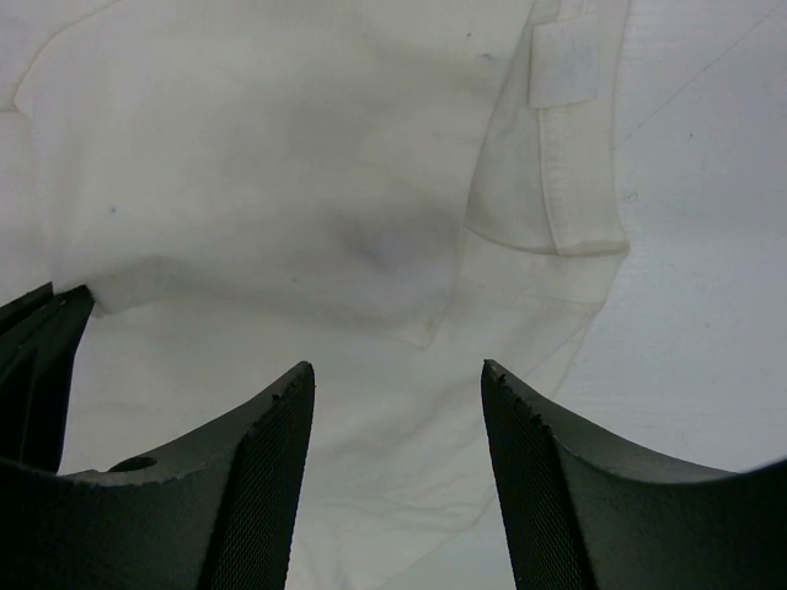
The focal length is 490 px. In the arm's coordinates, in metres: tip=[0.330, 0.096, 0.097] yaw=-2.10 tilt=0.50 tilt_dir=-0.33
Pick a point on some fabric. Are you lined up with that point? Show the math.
Fabric: pixel (252, 172)
Where the gripper would land: (420, 272)
Error right in the image ≈ -0.075 m
Error up in the image ≈ 0.045 m
Image right, in the arm's axes = (cos(yaw), sin(yaw)) = (cos(-2.10), sin(-2.10)) = (-0.505, -0.863)
Image up, in the arm's axes = (-sin(yaw), cos(yaw)) = (0.863, -0.505)
Move = error right × image right + error up × image up = -0.075 × (-0.505, -0.863) + 0.045 × (0.863, -0.505) = (0.077, 0.042) m
Target = tip + move = (0.330, 0.096) + (0.077, 0.042) = (0.407, 0.138) m
Distance to move = √(0.077² + 0.042²) = 0.088 m
Lined up (within 0.02 m)? 0.088 ≥ 0.02, so no
